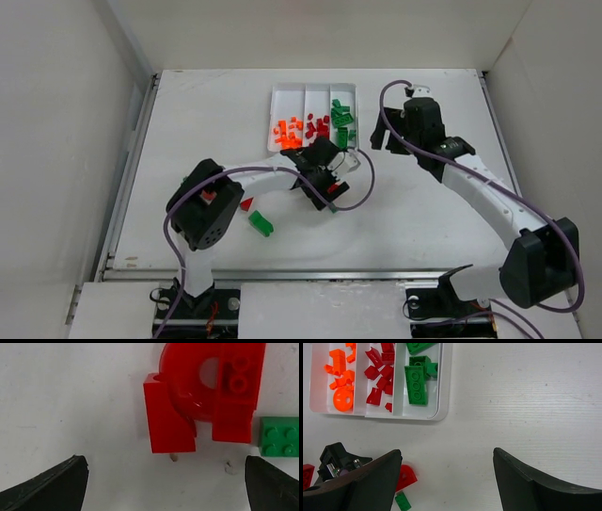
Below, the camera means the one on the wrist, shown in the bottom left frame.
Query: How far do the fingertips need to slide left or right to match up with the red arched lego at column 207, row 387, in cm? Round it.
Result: Right: 2 cm.
